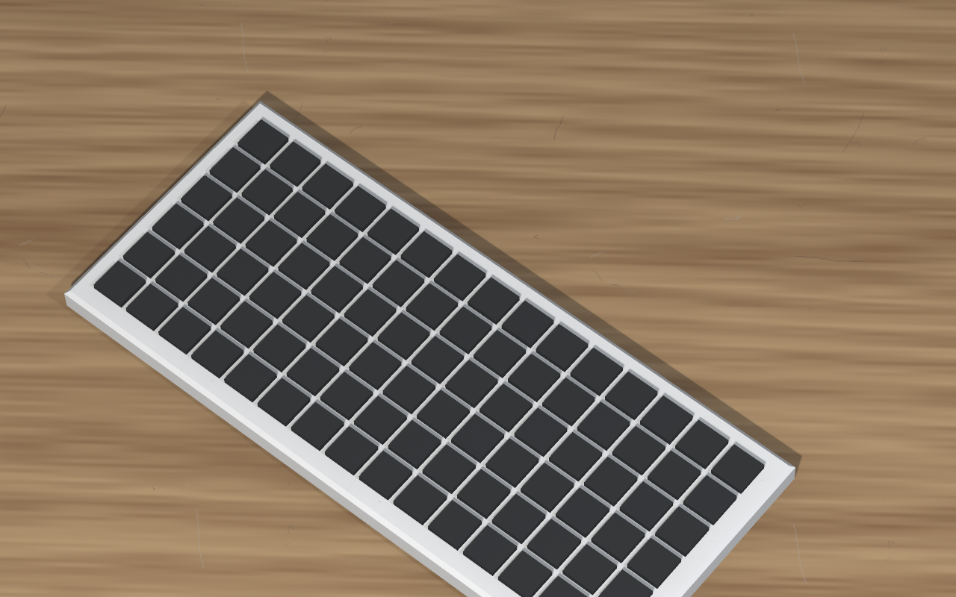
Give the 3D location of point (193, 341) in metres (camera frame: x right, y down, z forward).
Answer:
(-0.123, 0.019, 1.629)

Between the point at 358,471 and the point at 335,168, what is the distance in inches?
6.06

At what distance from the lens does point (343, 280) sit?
1.643 metres

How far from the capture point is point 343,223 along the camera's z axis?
166.1cm

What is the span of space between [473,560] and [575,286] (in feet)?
0.491

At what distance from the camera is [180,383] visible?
1.631m

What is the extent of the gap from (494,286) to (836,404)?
0.512 feet

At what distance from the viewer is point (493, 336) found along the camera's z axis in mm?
1626

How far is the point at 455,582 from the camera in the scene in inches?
62.02

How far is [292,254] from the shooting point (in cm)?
165.0

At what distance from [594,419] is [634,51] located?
0.669 ft

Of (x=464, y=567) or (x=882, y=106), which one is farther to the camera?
(x=882, y=106)

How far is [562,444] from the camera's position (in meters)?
1.597

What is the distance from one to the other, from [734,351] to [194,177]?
252mm

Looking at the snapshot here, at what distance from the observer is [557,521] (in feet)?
5.190

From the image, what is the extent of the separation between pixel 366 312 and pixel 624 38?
0.193 meters

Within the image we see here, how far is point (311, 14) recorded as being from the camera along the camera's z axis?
173.8cm

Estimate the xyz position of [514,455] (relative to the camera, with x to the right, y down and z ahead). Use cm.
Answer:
(1.6, 6.6, 159.5)

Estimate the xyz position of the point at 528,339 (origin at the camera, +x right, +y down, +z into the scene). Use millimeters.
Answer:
(22, 18, 1625)
